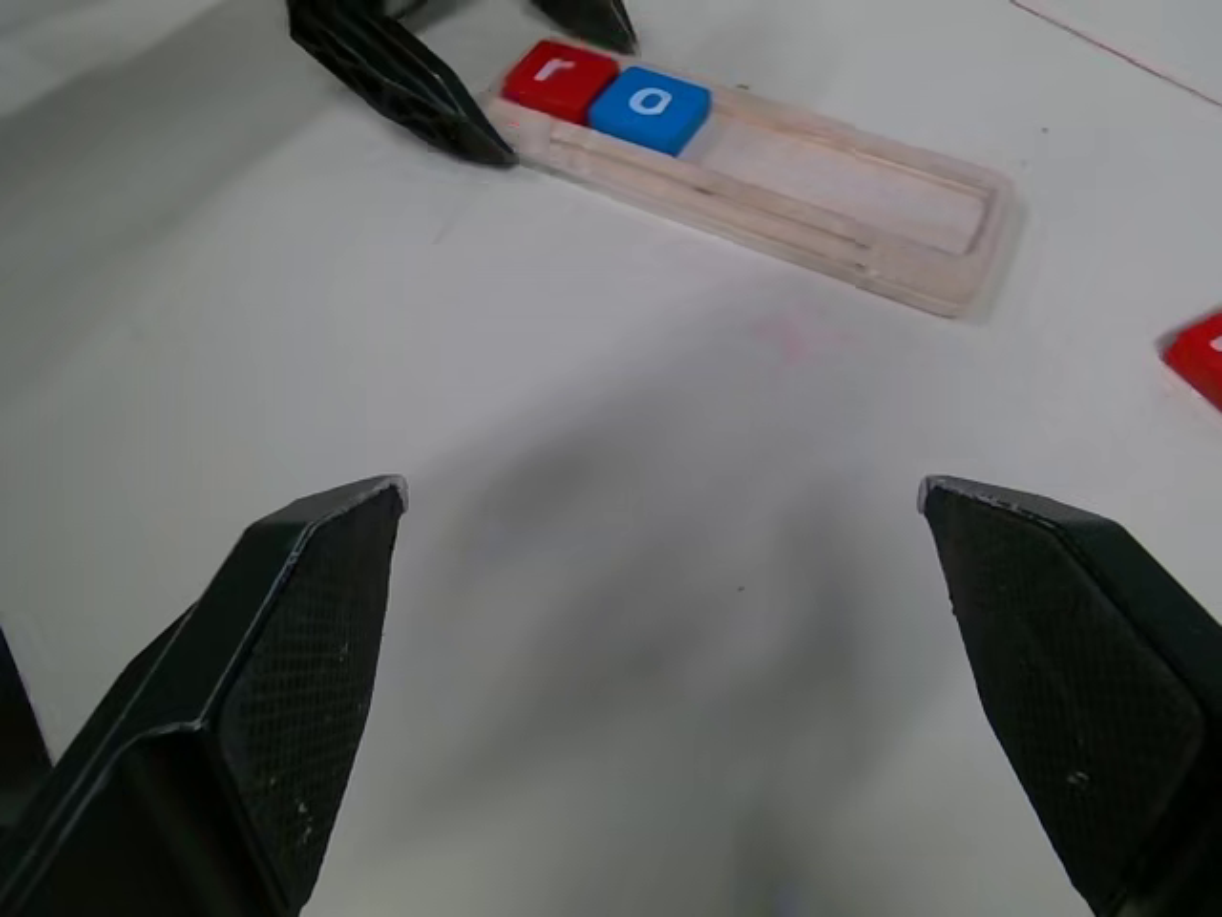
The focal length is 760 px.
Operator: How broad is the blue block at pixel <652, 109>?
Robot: 0.034m.
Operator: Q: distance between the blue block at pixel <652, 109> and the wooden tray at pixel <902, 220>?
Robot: 0.086m.
